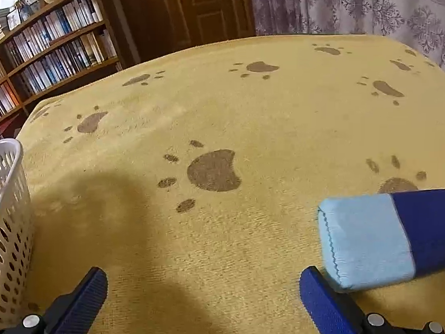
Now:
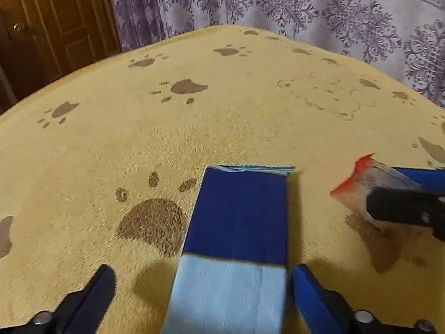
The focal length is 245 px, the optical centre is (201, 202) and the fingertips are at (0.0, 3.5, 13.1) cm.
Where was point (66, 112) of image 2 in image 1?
[266, 70]
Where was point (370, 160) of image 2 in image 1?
out of view
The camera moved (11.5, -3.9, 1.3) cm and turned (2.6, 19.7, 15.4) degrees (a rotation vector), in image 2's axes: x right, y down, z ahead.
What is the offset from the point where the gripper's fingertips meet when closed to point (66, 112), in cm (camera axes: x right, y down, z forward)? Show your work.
Same point in image 1: (266, 70)
Lens distortion: too large to triangulate
Estimated depth ≈ 26.2 cm
Right of the camera ≈ -17.2 cm
Down from the camera ≈ -11.4 cm
Offset = (right, down, depth) − fingertips = (-17.2, -11.4, 26.2) − (0.0, 3.5, 13.1) = (-17.2, -14.9, 13.1) cm
Between the fingers? no
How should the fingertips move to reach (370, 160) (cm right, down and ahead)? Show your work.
Same point in image 1: out of view, so can't triangulate
Estimated depth ≈ 13.9 cm
Right of the camera ≈ 11.8 cm
Down from the camera ≈ -2.9 cm
Offset = (right, down, depth) − fingertips = (11.8, -2.9, 13.9) − (0.0, 3.5, 13.1) = (11.8, -6.4, 0.8) cm
Between the fingers? no
